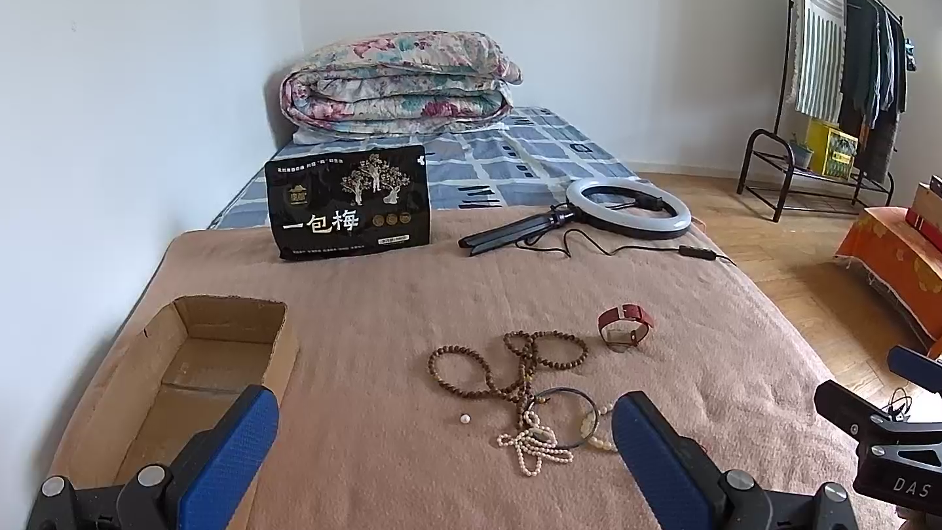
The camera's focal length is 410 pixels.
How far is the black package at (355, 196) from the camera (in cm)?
59.7
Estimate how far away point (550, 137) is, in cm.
119.3
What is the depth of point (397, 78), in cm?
111.1
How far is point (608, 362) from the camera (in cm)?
40.2
